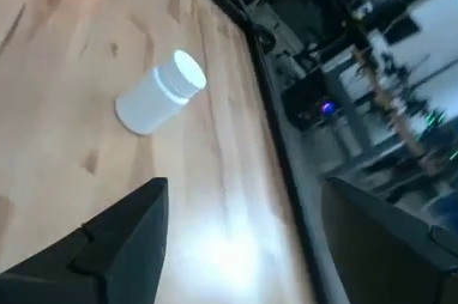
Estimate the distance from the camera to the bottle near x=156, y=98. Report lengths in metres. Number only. 0.304
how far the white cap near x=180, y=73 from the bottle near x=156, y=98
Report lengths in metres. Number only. 0.029
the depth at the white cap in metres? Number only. 0.292
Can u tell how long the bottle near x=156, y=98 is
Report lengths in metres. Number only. 0.078
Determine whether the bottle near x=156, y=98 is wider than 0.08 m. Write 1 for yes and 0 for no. 0
